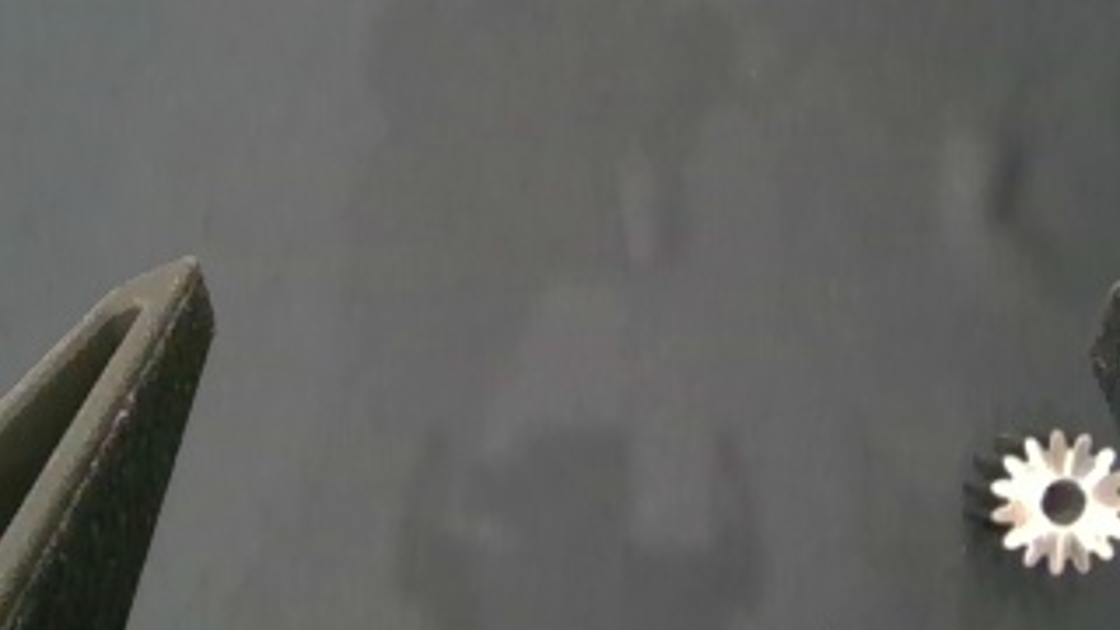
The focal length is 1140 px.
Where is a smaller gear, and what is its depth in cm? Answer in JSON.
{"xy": [1062, 498], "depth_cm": 41.9}
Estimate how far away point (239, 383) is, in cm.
43.5
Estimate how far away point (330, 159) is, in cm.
43.8
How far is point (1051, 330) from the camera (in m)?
0.43
